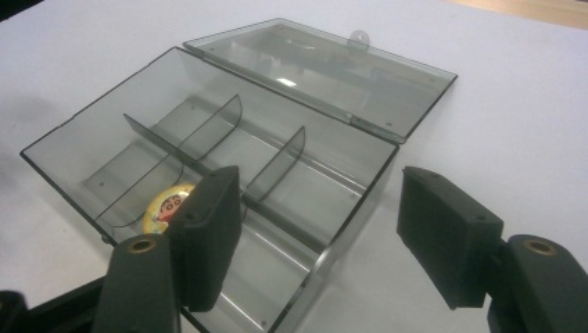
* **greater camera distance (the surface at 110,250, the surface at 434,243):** The surface at 110,250.
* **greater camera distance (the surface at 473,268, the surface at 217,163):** The surface at 217,163.
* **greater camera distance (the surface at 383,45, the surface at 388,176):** The surface at 383,45.
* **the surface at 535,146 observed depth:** 20cm.
